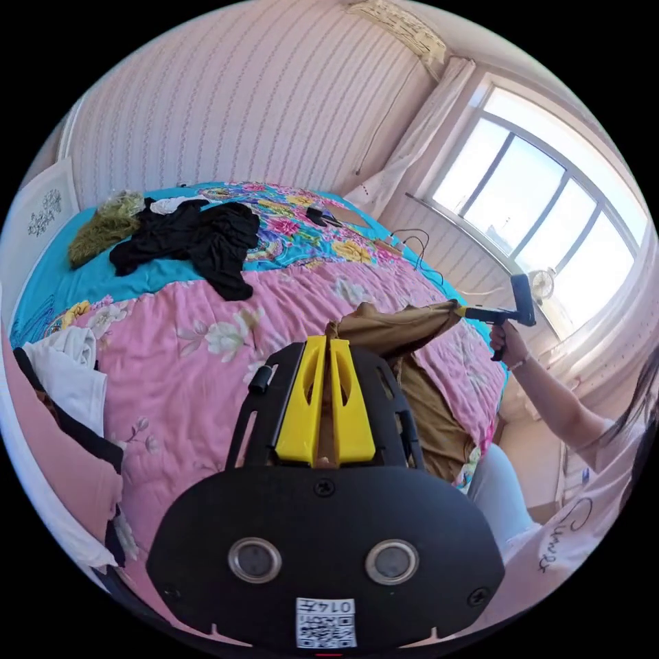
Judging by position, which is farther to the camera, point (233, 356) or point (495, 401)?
point (495, 401)

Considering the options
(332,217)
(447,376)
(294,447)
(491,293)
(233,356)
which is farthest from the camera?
(491,293)

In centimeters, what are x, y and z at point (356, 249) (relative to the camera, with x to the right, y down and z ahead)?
(11.2, -40.0, 82.6)

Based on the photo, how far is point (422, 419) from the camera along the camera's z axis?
39.1cm

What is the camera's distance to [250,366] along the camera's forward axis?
0.344m

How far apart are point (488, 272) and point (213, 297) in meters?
1.716

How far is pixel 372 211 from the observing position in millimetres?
1559

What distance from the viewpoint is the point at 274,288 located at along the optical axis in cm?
47.8

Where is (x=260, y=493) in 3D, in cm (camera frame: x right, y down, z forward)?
(-2.1, 4.5, 4.3)

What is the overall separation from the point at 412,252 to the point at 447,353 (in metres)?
0.776

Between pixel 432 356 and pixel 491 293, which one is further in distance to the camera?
pixel 491 293

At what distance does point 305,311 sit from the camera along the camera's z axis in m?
0.462

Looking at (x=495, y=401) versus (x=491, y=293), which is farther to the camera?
(x=491, y=293)

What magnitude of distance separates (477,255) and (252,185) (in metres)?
1.726

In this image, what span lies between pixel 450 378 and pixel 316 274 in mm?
519

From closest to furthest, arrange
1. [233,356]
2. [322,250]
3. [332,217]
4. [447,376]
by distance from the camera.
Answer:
[233,356] < [447,376] < [322,250] < [332,217]

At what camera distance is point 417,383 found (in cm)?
44.4

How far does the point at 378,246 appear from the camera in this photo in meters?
0.977

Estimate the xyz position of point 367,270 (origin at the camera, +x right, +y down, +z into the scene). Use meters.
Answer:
(0.142, -0.267, 0.734)

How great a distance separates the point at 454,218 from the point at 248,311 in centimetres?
184.7

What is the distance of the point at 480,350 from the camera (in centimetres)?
70.5

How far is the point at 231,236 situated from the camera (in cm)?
53.6

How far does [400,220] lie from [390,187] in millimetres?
322
